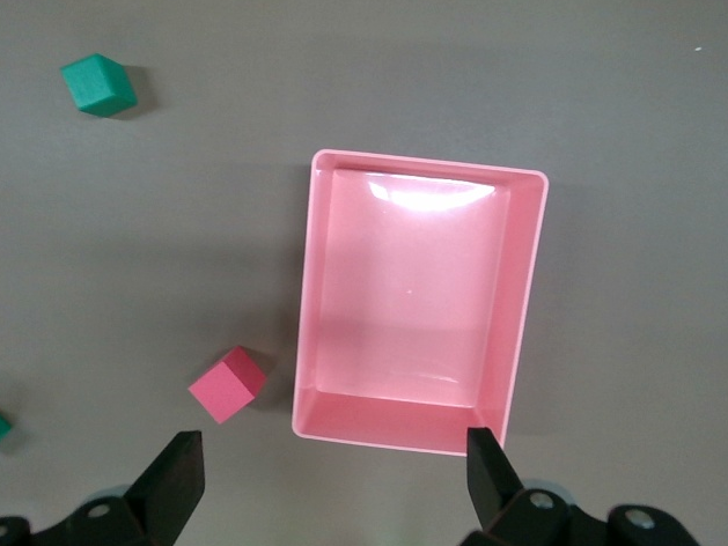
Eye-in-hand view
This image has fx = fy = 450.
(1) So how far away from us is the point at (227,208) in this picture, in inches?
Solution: 22.4 inches
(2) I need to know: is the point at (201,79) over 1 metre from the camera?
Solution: no
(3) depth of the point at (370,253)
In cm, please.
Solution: 56.7 centimetres
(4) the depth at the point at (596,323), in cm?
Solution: 57.0 centimetres
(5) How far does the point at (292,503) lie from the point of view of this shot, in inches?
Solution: 25.2 inches
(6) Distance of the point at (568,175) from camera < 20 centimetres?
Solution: no
